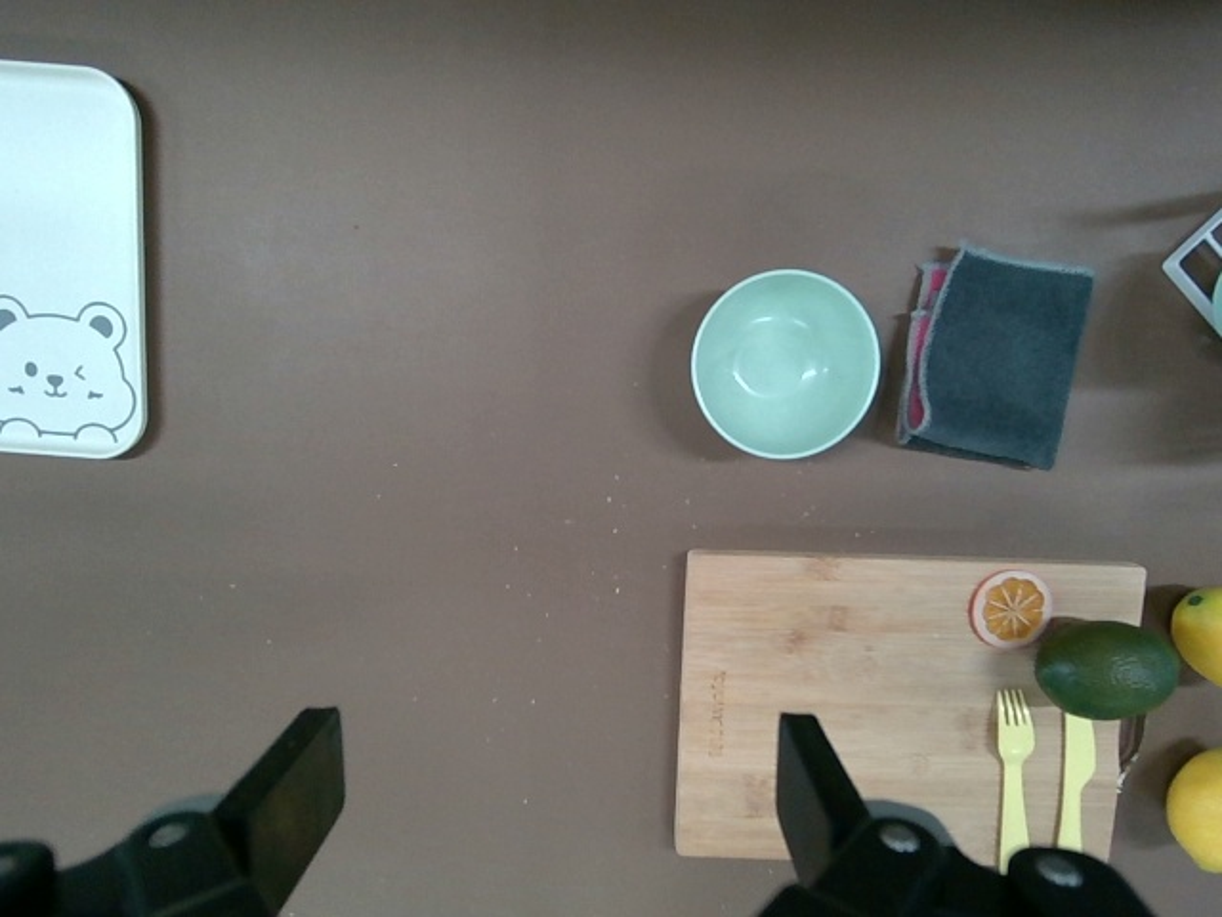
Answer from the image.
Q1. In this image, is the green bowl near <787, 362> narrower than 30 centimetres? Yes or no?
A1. yes

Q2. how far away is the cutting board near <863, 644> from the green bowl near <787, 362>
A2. approx. 21.2 centimetres

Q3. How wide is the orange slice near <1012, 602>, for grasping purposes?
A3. approx. 5.7 centimetres

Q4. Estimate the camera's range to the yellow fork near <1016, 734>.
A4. approx. 53.1 centimetres

